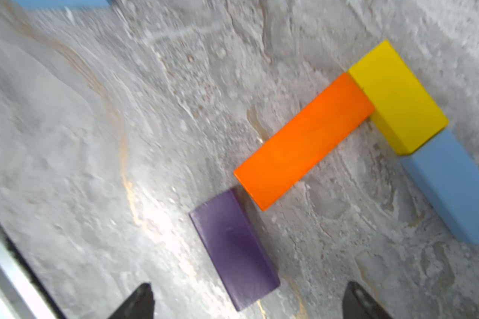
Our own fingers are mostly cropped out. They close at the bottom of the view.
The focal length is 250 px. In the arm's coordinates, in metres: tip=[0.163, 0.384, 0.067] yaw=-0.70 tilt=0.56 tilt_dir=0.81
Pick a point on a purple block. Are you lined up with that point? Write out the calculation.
Purple block: at (233, 246)
Going straight down, the gripper lands at: (249, 258)
Error right in the image ≈ -0.009 m
Error up in the image ≈ 0.006 m
Image right, in the arm's axes = (cos(yaw), sin(yaw)) = (cos(-0.70), sin(-0.70)) = (0.765, -0.644)
Image up, in the arm's axes = (-sin(yaw), cos(yaw)) = (0.644, 0.765)
Move = error right × image right + error up × image up = -0.009 × (0.765, -0.644) + 0.006 × (0.644, 0.765) = (-0.003, 0.010) m
New position = tip + move = (0.163, 0.384) + (-0.003, 0.010) = (0.160, 0.394) m
Distance to move = √((-0.003)² + 0.010²) = 0.010 m
Lined up (within 0.02 m)? 0.010 < 0.02, so yes
